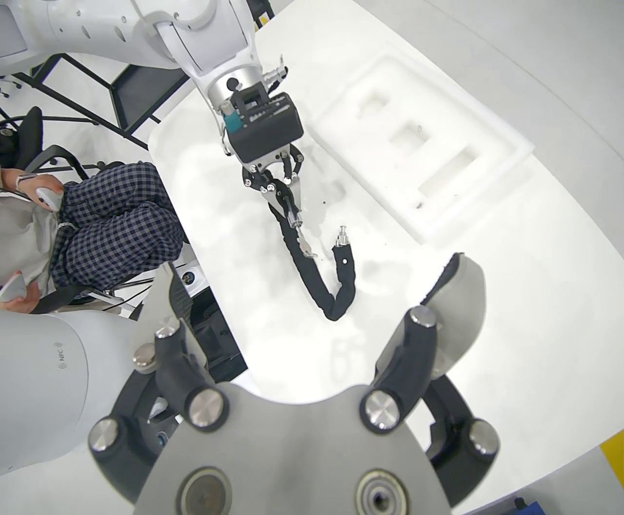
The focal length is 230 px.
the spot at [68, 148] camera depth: 1.71 m
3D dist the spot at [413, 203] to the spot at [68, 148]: 2.55 m
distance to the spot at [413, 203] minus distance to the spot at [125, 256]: -0.35 m
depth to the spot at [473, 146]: 0.34 m
